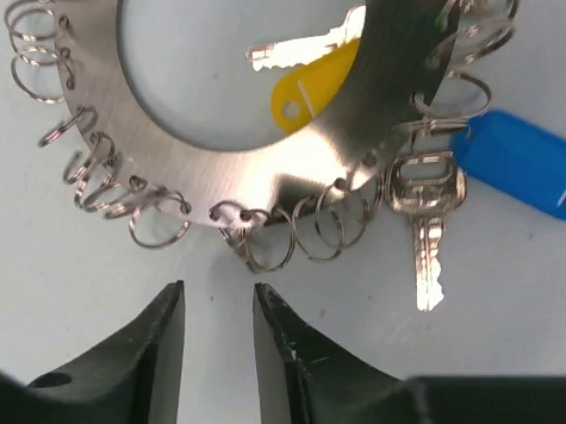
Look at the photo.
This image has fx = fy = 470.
Shove the yellow-headed key at column 312, row 88 toward the blue-tagged key at column 532, row 166: does it go right or left in this picture?
(A) right
(B) left
(A)
If someone pokes the right side of the blue-tagged key at column 532, row 166 from the camera's perspective, does it slide closer or farther with respect to the yellow-headed key at column 312, row 88?
(A) farther
(B) closer
(B)
Rotate this image 180 degrees: would the yellow-headed key at column 312, row 88 then appear lower than the blue-tagged key at column 532, row 166?
(A) yes
(B) no
(A)
